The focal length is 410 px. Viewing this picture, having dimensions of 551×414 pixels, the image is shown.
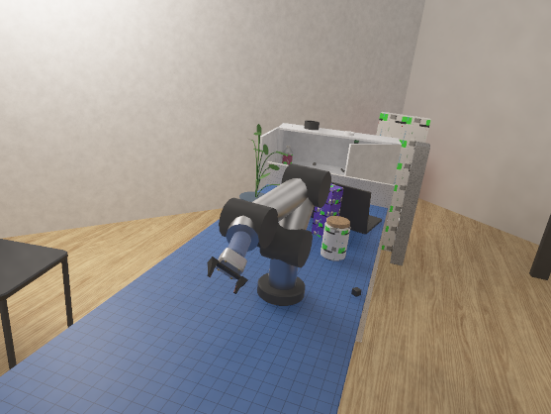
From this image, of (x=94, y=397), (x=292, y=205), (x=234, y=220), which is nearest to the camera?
(x=94, y=397)

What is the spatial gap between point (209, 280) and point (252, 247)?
29.6cm

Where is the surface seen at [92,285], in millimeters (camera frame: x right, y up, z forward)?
(-1147, -494, 2584)

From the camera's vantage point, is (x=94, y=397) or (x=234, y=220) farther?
(x=234, y=220)

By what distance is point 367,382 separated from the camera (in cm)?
201.4

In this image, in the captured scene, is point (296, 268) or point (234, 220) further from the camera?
point (296, 268)

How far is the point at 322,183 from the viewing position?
112.2cm

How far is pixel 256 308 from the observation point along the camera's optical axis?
1.111 metres

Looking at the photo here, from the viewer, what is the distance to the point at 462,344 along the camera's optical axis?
237.7cm

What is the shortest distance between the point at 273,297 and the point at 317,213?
547mm

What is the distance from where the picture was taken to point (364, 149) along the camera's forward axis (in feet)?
8.029

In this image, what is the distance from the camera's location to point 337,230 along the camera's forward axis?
1.376m

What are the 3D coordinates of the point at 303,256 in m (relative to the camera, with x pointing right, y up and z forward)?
(0.077, -0.134, 1.114)

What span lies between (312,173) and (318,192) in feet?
0.192

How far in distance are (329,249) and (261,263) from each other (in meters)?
0.244

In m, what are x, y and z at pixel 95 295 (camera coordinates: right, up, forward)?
(-1.087, -0.536, 2.488)

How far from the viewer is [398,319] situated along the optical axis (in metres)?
2.554

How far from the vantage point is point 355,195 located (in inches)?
63.45

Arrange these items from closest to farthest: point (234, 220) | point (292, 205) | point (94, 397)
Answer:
point (94, 397), point (234, 220), point (292, 205)

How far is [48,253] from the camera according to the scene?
78.67 inches

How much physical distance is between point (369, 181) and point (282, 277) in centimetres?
104.2

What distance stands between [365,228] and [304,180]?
62.8 centimetres
